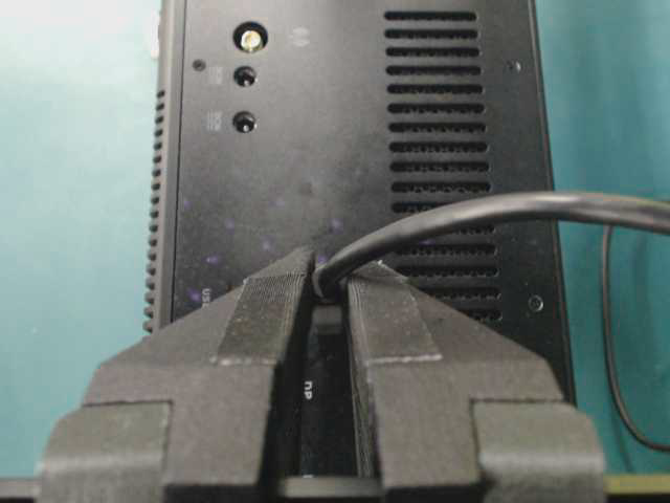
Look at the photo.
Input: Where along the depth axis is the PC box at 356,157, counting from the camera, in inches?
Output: 7.8 in
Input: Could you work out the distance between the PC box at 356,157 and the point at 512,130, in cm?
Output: 4.7 cm
